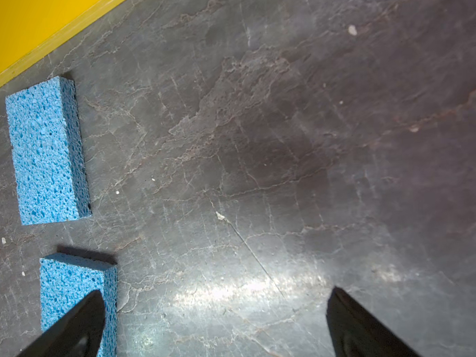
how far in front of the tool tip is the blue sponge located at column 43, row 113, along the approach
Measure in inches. 5.9 inches forward.
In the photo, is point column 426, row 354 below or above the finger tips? In the photo, point column 426, row 354 is below the finger tips.
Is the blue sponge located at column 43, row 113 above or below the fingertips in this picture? In the picture, the blue sponge located at column 43, row 113 is above the fingertips.
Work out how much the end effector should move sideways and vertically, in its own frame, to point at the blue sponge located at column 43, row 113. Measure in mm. The alignment correction needed for the blue sponge located at column 43, row 113 in the end effector's frame is 150 millimeters to the left and 40 millimeters up.
